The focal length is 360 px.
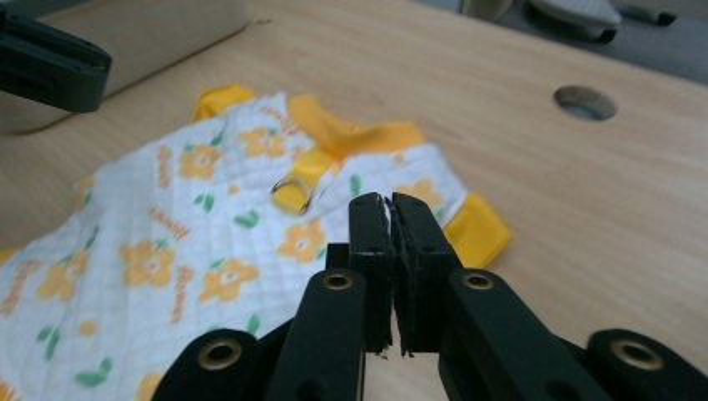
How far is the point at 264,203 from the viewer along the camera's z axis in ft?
0.710

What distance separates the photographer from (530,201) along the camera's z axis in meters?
0.234

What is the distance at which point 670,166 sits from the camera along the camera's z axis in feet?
0.831

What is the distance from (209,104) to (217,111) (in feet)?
0.038

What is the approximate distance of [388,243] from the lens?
0.082 meters

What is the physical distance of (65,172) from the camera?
255mm

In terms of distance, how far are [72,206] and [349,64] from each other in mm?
247

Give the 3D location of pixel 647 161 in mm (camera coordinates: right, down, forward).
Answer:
(209, -28, 257)

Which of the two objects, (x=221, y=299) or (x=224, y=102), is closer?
(x=221, y=299)

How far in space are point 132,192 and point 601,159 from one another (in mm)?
315

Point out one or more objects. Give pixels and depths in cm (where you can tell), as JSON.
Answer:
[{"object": "dress", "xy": [192, 226], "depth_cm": 20.6}, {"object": "metal ring", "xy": [294, 189]}]

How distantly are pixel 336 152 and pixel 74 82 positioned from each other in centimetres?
13.6

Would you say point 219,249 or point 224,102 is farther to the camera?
point 224,102

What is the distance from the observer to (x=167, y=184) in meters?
0.222

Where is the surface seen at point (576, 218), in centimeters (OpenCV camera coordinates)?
(14.0, 1.1, 22.5)

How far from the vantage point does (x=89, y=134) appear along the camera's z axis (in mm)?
282

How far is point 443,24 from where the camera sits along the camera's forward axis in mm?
395

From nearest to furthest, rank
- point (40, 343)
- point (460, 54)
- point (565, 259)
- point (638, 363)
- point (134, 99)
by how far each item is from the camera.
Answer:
point (638, 363) → point (40, 343) → point (565, 259) → point (134, 99) → point (460, 54)
